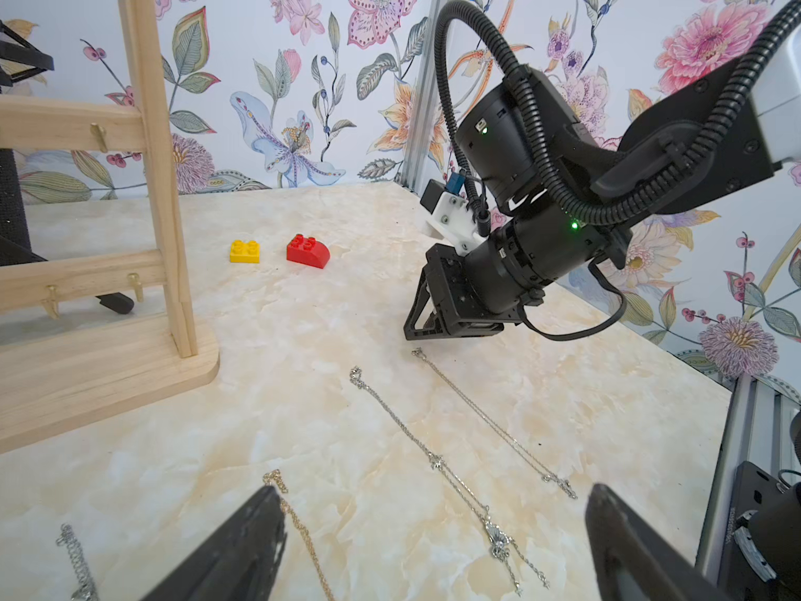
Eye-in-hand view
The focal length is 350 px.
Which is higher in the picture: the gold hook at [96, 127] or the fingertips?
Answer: the gold hook at [96, 127]
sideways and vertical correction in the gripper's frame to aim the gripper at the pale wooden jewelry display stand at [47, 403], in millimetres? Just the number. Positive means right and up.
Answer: -260, -73
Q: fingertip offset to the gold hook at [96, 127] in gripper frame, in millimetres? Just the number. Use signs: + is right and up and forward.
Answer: -189, +83, +155
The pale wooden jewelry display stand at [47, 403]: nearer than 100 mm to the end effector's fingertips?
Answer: no
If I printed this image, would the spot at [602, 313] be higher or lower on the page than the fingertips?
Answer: higher
